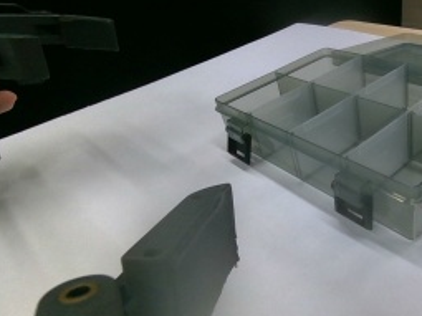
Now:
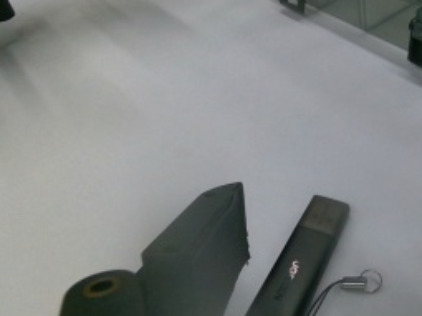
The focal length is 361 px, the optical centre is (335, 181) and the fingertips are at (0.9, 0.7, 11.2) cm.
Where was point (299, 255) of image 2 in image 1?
out of view
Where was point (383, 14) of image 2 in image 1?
[314, 166]
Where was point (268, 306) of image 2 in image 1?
out of view
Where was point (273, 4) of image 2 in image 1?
[225, 153]
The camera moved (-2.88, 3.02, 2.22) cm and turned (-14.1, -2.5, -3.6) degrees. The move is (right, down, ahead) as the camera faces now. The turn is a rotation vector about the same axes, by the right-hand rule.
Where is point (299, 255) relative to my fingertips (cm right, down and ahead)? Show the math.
Match in image 1: out of view, so can't triangulate
Depth by eye ~ 13.0 cm
Right of the camera = (x - centre x) * depth / focal length = (299 - 335) * 13.0 / 361 = -1.3 cm
Down from the camera = (y - centre y) * depth / focal length = (255 - 181) * 13.0 / 361 = 2.7 cm
Offset = (right, down, depth) - fingertips = (-1.3, 2.7, 13.0) - (0.9, 0.7, 11.2) = (-2.2, 2.0, 1.8) cm
Would closing now pinch that exact spot? no
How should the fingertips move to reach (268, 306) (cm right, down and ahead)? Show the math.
Match in image 1: out of view, so can't triangulate
Depth by eye ~ 12.0 cm
Right of the camera = (x - centre x) * depth / focal length = (268 - 335) * 12.0 / 361 = -2.2 cm
Down from the camera = (y - centre y) * depth / focal length = (306 - 181) * 12.0 / 361 = 4.2 cm
Offset = (right, down, depth) - fingertips = (-2.2, 4.2, 12.0) - (0.9, 0.7, 11.2) = (-3.1, 3.5, 0.8) cm
Would closing now pinch that exact spot? no
